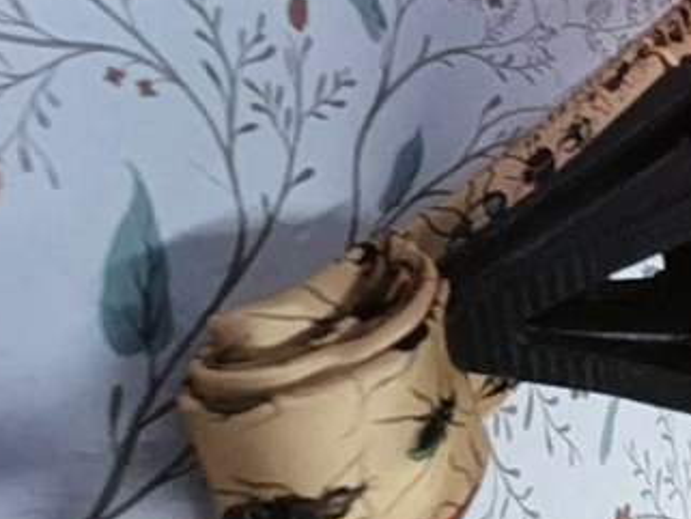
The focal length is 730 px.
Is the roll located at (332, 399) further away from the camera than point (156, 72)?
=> No
